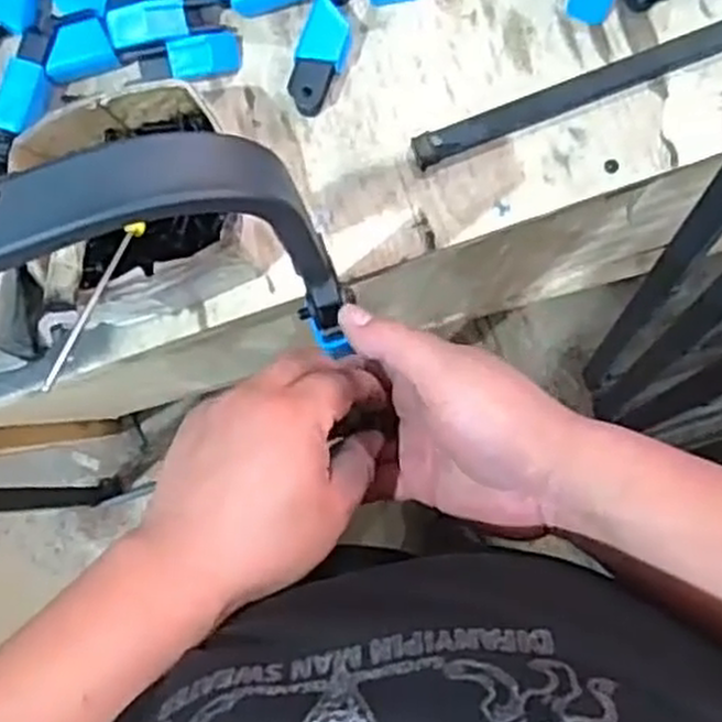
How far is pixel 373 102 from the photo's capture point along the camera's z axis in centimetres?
64.7

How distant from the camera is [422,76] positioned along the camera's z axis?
2.128 ft

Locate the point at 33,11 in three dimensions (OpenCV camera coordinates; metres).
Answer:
(-0.257, -0.274, 0.644)

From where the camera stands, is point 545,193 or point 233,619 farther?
point 545,193

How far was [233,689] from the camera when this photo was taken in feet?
1.04

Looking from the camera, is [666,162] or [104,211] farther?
[666,162]

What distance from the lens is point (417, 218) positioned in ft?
2.09

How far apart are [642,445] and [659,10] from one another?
0.41m

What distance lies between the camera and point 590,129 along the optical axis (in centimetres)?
63.9

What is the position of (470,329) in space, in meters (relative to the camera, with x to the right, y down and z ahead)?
(0.177, -0.053, 1.417)

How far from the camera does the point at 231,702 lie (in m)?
0.31

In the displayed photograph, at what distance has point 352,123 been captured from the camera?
645 millimetres

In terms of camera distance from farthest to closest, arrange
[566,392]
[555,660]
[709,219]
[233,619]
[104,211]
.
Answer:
[566,392] > [709,219] > [233,619] > [104,211] > [555,660]

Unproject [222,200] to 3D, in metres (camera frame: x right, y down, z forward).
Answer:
(-0.060, -0.069, 0.365)

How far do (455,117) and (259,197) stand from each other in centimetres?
31.5

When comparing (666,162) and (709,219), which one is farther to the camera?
(709,219)

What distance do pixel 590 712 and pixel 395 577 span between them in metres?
0.12

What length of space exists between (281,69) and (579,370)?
0.88 m

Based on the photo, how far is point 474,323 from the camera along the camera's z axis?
4.641 ft

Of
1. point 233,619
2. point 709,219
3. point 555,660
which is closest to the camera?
point 555,660

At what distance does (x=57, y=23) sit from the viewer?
2.078ft

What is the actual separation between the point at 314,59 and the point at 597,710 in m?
0.49

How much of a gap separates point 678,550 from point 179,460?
0.731 feet
